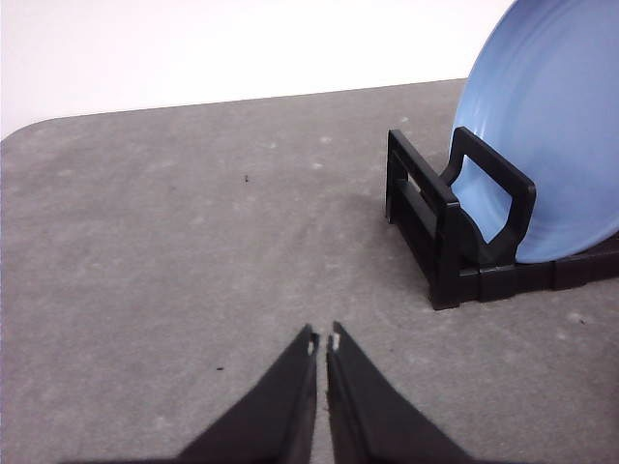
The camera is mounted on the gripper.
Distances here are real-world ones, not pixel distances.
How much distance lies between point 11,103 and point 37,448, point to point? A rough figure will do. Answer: around 63 centimetres
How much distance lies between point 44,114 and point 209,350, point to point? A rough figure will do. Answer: around 60 centimetres
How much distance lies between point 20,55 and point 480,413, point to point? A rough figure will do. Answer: around 74 centimetres
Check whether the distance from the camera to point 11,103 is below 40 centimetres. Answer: no
